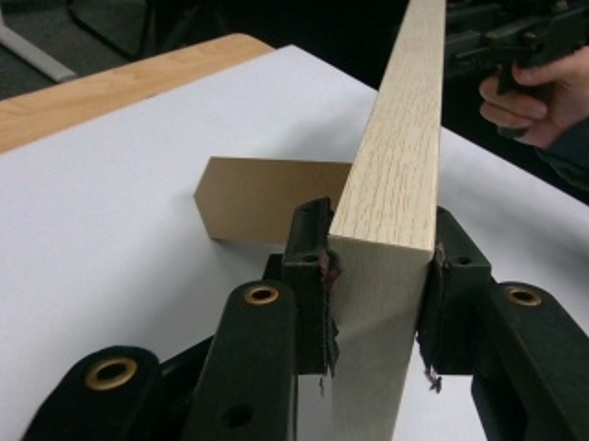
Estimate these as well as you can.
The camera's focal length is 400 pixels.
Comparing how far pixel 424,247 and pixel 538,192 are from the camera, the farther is pixel 538,192.
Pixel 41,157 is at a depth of 32.6 cm.
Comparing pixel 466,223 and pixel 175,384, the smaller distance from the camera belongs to pixel 175,384.
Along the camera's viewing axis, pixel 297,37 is 126.0 cm out.
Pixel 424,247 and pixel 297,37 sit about 132.3 cm from each other.
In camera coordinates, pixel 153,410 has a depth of 5.6 cm.
